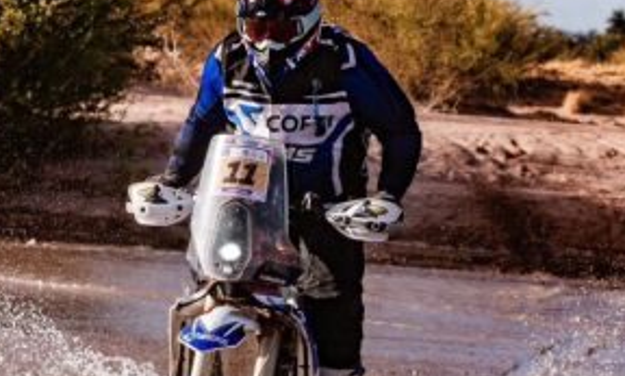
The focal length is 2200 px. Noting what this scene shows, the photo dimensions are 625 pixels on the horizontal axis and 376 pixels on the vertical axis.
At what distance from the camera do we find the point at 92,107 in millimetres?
20742

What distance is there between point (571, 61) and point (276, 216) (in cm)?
3048

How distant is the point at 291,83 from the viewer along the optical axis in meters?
7.36

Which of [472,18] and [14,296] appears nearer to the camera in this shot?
[14,296]

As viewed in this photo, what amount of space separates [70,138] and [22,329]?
804 cm

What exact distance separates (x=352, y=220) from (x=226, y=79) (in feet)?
2.38

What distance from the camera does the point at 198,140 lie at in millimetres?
7625

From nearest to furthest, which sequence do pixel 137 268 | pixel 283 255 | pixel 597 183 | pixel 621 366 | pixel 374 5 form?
pixel 283 255 < pixel 621 366 < pixel 137 268 < pixel 597 183 < pixel 374 5

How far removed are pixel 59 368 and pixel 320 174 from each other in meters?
4.25

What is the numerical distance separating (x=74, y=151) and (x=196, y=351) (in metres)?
14.2

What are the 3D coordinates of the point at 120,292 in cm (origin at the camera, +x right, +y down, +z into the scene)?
(-129, 70, 1479)

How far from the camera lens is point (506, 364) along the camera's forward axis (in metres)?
12.6

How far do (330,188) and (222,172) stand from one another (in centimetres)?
80

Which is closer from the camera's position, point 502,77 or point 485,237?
point 485,237

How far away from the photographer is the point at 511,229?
19.4 m

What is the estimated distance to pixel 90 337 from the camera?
40.9 feet

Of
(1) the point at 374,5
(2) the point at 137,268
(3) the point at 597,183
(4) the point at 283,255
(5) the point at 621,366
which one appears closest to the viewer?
(4) the point at 283,255

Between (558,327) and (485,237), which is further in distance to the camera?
(485,237)

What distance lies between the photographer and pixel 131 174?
19962mm

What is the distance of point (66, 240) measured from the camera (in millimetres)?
18278

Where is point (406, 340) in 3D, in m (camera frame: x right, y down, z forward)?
(0.57, 0.92, 13.34)

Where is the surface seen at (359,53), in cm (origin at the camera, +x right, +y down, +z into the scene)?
(16, -46, 753)

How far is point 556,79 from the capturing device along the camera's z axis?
31.3 m
